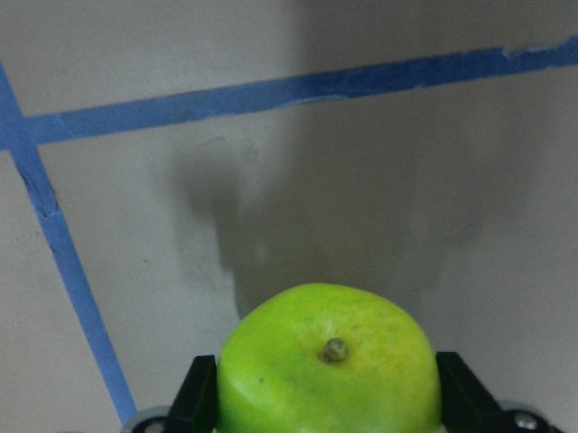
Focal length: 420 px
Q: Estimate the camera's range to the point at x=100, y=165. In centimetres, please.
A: 15.5 centimetres
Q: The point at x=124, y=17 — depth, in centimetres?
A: 13.6 centimetres
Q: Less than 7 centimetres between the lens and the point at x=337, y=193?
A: no
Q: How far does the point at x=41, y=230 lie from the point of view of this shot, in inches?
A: 6.5 inches
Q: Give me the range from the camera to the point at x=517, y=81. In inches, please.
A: 5.9 inches
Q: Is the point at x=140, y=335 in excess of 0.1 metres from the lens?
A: yes
